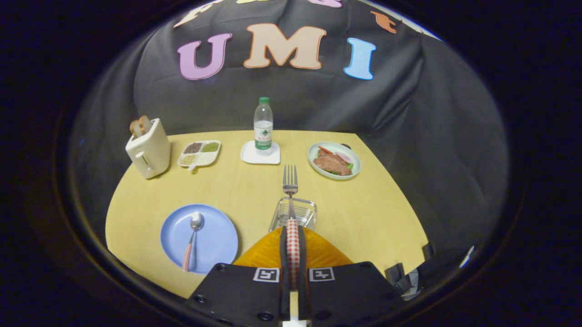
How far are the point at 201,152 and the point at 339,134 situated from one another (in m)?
0.633

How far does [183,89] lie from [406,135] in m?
1.241

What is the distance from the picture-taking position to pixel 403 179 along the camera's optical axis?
0.725m

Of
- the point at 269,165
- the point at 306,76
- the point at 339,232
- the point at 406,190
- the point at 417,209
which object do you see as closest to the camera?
the point at 339,232

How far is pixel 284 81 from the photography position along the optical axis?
568mm

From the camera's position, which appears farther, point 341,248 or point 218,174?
point 218,174

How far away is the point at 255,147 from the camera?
50.2 cm

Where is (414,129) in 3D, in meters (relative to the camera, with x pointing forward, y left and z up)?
(0.599, -0.670, 0.255)

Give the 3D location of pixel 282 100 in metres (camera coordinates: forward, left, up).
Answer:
(0.642, 0.057, 0.379)

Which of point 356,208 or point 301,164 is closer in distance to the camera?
point 356,208

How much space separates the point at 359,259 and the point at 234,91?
845 mm

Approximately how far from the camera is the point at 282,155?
21.10 inches

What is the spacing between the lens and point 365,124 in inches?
29.19

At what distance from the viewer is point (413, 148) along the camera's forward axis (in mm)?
626

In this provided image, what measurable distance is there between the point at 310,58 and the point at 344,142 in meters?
0.490

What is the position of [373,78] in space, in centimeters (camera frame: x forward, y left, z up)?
(54.5, -41.0, 54.1)

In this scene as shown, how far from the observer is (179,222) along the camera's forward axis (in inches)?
10.57

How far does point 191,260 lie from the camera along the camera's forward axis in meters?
0.206

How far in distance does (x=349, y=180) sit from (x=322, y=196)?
0.414 feet

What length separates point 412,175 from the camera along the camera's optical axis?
65.9 centimetres

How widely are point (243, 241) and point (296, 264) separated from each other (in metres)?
0.255

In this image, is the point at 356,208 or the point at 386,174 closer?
the point at 356,208

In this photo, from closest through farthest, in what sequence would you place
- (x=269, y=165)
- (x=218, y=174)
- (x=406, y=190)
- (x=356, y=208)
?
(x=356, y=208) < (x=218, y=174) < (x=269, y=165) < (x=406, y=190)
